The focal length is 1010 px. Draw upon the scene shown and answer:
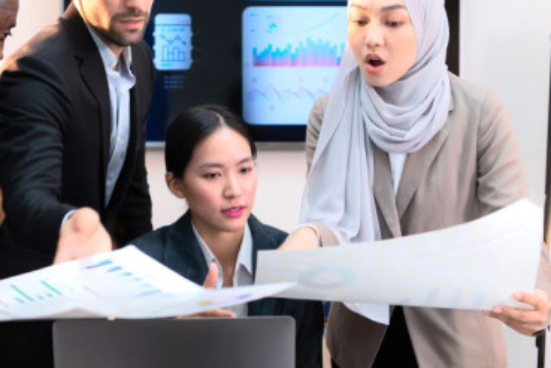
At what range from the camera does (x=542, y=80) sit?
3411 millimetres

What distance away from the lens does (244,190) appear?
75.7 inches

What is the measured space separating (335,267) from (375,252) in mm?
53

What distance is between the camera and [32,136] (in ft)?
5.60

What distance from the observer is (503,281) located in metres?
1.38

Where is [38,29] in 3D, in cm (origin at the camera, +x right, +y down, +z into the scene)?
(-78, -51, 330)

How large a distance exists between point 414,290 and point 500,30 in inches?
88.1

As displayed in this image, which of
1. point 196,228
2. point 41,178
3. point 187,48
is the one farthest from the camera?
point 187,48

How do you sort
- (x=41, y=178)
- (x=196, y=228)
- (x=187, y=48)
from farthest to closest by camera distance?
1. (x=187, y=48)
2. (x=196, y=228)
3. (x=41, y=178)

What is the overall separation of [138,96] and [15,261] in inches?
15.9

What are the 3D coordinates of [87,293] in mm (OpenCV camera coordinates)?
(-215, 126, 1143)

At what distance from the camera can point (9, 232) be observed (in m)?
1.87

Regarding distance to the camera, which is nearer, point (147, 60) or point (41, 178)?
point (41, 178)

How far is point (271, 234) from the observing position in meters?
1.98

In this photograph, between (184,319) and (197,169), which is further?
(197,169)

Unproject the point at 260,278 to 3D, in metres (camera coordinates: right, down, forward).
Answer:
(-0.02, 0.12, 1.31)

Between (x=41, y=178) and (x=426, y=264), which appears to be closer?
(x=426, y=264)

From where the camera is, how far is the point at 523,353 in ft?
11.0

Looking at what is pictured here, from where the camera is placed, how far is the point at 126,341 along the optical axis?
133 cm

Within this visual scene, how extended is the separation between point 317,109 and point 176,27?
1226 mm

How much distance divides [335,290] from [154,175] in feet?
6.85

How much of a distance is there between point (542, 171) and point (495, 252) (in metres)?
2.15

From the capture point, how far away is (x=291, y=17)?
131 inches
